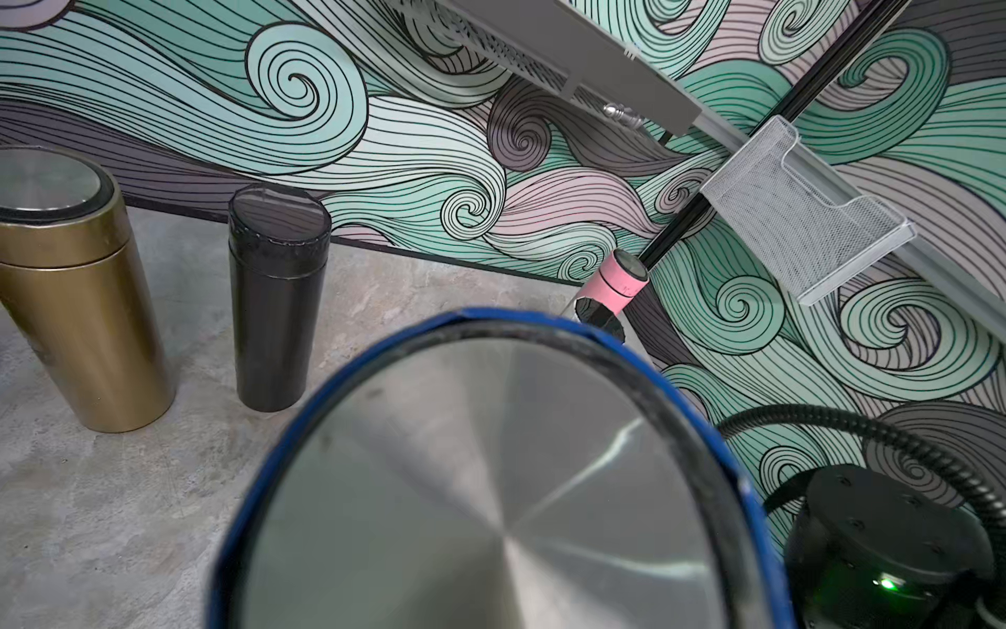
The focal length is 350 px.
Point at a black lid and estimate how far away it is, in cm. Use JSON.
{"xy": [281, 221], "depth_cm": 24.4}
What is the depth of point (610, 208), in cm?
75.4
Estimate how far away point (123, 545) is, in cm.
27.4
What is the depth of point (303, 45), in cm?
41.6
